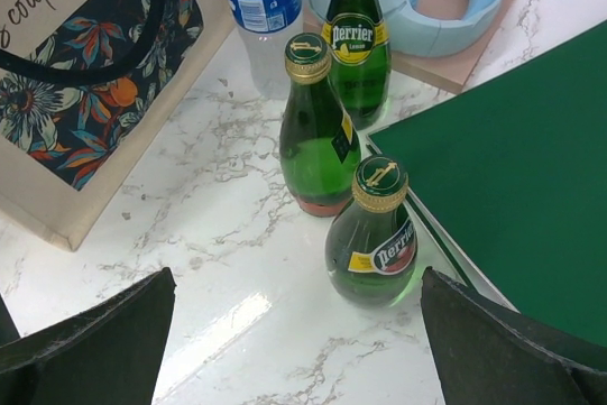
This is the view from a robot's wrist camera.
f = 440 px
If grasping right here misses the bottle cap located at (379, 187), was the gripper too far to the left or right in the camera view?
Left.
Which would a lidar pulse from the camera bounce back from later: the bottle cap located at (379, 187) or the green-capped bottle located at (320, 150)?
The green-capped bottle.
